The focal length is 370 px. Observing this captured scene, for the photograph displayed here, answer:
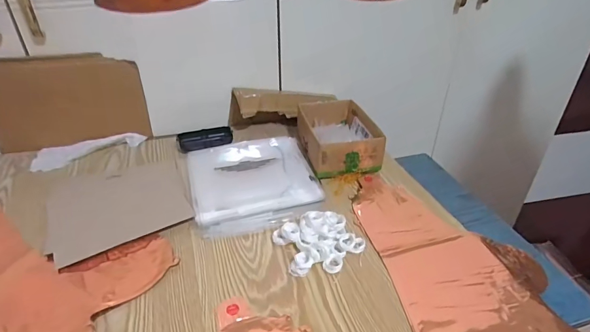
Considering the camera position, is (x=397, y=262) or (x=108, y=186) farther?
(x=108, y=186)

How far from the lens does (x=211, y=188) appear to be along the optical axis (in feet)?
2.113

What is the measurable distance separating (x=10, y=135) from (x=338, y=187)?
65.0 cm

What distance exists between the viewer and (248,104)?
2.677 ft

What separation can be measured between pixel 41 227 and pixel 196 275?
268mm

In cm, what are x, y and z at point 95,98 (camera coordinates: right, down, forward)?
(-37.5, -12.7, 69.7)

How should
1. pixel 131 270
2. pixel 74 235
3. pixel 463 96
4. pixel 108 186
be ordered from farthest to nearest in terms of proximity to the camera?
pixel 463 96 → pixel 108 186 → pixel 74 235 → pixel 131 270

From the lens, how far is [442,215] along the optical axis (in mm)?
581

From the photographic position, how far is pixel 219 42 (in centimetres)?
79.1

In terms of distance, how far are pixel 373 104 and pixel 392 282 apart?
74.4 centimetres

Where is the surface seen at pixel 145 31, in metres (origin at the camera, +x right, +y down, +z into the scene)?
(-0.296, -0.267, 0.735)

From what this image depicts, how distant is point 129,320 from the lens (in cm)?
44.2

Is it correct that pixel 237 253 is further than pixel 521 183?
No

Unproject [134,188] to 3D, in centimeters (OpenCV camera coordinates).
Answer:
(-28.4, 4.0, 65.7)

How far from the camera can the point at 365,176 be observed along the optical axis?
0.693m

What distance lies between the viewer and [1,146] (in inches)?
29.08

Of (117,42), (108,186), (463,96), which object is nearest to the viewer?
(108,186)

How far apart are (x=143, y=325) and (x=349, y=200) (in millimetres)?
355

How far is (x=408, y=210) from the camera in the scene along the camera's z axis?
593 millimetres

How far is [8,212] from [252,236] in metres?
0.394

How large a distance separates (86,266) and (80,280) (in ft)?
0.091

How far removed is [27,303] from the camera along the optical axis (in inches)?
17.96

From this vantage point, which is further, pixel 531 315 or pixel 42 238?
pixel 42 238
